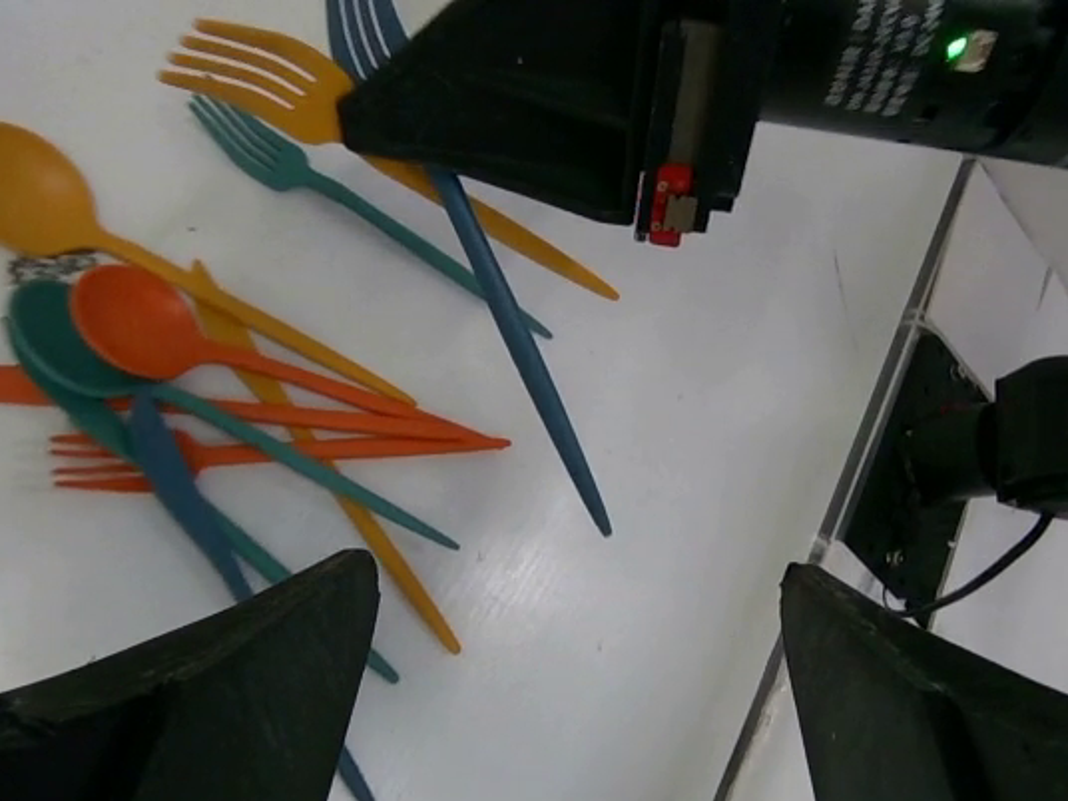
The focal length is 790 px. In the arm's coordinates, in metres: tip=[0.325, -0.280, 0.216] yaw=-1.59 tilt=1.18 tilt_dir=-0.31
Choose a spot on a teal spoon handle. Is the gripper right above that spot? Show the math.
Teal spoon handle: pixel (170, 393)
Where the gripper would land: (302, 607)
Offset right in the picture ≈ -0.055 m
Offset up in the picture ≈ 0.072 m
Picture right, in the arm's axes = (cos(yaw), sin(yaw)) = (cos(-1.59), sin(-1.59)) = (-0.019, -1.000)
Picture up, in the arm's axes = (-sin(yaw), cos(yaw)) = (1.000, -0.019)
Move = offset right × picture right + offset up × picture up = -0.055 × (-0.019, -1.000) + 0.072 × (1.000, -0.019) = (0.073, 0.054) m
Target = tip + move = (0.325, -0.280) + (0.073, 0.054) = (0.398, -0.226) m
Distance to move = √(0.073² + 0.054²) = 0.091 m
Lined up (within 0.02 m)? 0.091 ≥ 0.02, so no
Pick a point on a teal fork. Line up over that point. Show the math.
Teal fork: pixel (254, 148)
Where the gripper would land: (302, 607)
Offset right in the picture ≈ -0.037 m
Offset up in the picture ≈ 0.179 m
Picture right, in the arm's axes = (cos(yaw), sin(yaw)) = (cos(-1.59), sin(-1.59)) = (-0.019, -1.000)
Picture up, in the arm's axes = (-sin(yaw), cos(yaw)) = (1.000, -0.019)
Move = offset right × picture right + offset up × picture up = -0.037 × (-0.019, -1.000) + 0.179 × (1.000, -0.019) = (0.180, 0.034) m
Target = tip + move = (0.325, -0.280) + (0.180, 0.034) = (0.505, -0.246) m
Distance to move = √(0.180² + 0.034²) = 0.183 m
Already lined up (within 0.02 m)? 0.183 ≥ 0.02, so no
